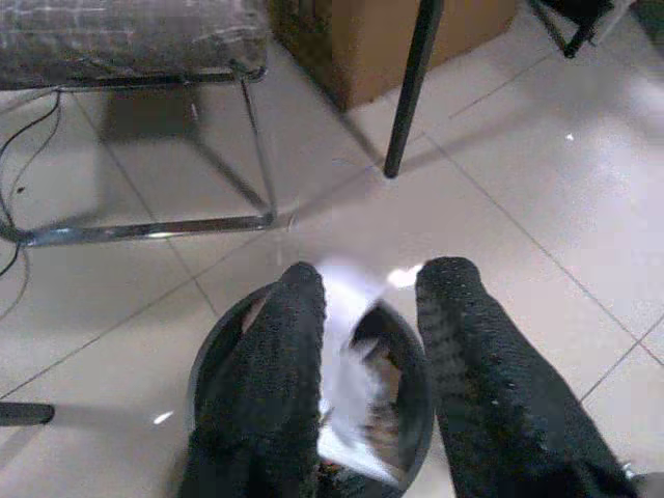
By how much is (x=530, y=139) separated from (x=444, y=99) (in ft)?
0.649

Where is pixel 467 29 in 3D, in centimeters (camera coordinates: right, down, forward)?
(27.1, -45.9, 86.4)

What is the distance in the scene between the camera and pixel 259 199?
77.7 centimetres

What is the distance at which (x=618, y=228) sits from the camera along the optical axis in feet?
2.644

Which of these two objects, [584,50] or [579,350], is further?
[584,50]

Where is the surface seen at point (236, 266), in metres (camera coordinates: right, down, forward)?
(-0.175, 0.029, 0.724)

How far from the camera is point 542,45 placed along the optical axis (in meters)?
0.958

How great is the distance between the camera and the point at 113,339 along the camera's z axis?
2.180 feet

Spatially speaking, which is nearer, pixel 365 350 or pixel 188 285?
pixel 365 350

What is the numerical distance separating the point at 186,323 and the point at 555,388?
68.8cm

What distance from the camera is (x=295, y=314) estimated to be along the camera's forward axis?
79mm

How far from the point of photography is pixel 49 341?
0.657 meters

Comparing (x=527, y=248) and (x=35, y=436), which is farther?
(x=527, y=248)

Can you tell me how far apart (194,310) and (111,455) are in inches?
9.29

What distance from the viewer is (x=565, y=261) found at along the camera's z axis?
772 mm

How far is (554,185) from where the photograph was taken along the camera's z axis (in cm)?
83.2

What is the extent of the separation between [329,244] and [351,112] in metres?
0.300

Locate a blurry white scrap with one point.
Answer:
(342, 384)
